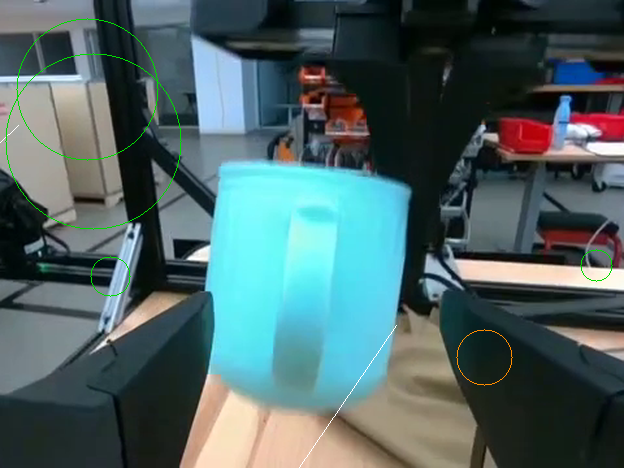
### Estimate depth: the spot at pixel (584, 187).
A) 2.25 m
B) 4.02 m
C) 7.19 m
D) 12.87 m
B)

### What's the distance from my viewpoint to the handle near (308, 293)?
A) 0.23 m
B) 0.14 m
B)

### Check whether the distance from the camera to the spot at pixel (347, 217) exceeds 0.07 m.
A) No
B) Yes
B)

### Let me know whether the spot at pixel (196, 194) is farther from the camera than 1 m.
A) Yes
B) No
B)

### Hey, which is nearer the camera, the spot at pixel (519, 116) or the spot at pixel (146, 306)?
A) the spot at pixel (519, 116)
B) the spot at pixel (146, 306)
B)

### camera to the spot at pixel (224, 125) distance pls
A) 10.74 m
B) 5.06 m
B)

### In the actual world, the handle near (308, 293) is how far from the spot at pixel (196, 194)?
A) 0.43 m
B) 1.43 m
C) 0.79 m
A)

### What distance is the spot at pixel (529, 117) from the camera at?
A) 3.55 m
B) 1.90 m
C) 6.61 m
A)

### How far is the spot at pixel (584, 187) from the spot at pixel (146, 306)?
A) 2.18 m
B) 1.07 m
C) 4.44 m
C)

